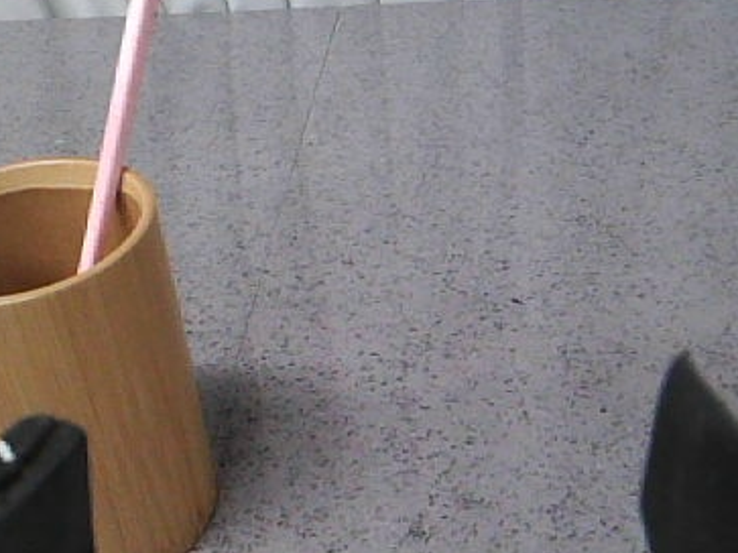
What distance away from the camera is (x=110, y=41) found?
739 millimetres

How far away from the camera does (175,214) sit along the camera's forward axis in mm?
543

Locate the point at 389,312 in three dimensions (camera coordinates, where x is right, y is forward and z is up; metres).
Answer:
(0.009, 0.462, -0.016)

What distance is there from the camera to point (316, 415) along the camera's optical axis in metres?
0.413

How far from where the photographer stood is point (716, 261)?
472 millimetres

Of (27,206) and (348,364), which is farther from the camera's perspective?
(348,364)

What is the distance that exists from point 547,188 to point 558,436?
0.177 meters

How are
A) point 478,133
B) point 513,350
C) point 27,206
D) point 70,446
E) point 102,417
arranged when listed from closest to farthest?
point 70,446 → point 102,417 → point 27,206 → point 513,350 → point 478,133

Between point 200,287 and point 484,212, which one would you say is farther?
point 484,212

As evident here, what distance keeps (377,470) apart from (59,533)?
0.941 feet

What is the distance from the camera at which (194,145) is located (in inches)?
23.78

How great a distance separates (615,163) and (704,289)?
0.373 ft

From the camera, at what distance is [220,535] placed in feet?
1.210

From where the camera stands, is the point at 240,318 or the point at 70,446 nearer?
the point at 70,446

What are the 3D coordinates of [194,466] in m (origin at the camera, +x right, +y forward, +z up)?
(-0.061, 0.352, -0.066)

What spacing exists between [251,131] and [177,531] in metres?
0.314

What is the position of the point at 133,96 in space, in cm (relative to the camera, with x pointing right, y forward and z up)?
(-7.7, 32.0, 5.8)

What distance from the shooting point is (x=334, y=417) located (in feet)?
1.348

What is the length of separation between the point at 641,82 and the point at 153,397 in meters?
0.415

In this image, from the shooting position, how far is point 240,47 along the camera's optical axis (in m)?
0.712

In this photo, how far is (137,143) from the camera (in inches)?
24.10

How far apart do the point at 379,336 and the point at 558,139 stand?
0.631 feet

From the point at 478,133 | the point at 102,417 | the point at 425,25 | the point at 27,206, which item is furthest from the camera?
the point at 425,25
